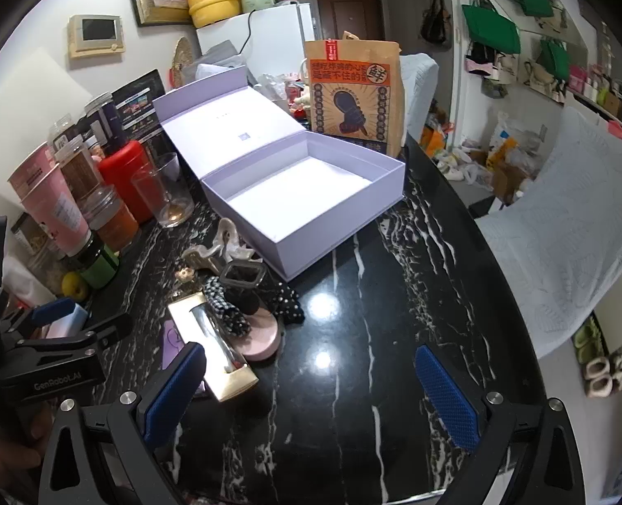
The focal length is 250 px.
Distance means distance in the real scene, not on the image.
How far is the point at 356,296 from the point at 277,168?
30.3 cm

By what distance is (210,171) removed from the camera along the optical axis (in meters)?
0.376

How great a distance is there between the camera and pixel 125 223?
0.350m

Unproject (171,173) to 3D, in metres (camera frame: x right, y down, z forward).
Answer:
(-0.213, -0.124, 0.334)

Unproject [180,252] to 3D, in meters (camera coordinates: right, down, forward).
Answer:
(-0.196, -0.002, 0.345)

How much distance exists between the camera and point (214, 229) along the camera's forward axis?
0.368 metres

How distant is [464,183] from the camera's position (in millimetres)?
1611

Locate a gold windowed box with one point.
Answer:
(218, 350)

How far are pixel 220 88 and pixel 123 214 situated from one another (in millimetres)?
343

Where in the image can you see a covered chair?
(572, 235)

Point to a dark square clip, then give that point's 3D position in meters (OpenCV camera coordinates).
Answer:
(241, 276), at (-0.063, 0.021, 0.222)

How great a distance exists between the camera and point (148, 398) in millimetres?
62

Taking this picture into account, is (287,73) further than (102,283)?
Yes

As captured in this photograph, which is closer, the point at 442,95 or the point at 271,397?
the point at 271,397

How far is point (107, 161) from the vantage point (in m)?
0.319

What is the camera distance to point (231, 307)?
206 mm

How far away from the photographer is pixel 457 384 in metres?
0.070

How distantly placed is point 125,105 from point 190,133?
0.189m

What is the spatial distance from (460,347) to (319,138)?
0.400 m

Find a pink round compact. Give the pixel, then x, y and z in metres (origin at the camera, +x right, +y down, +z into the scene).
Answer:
(261,337), at (-0.044, 0.076, 0.214)

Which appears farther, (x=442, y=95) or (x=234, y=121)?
(x=442, y=95)
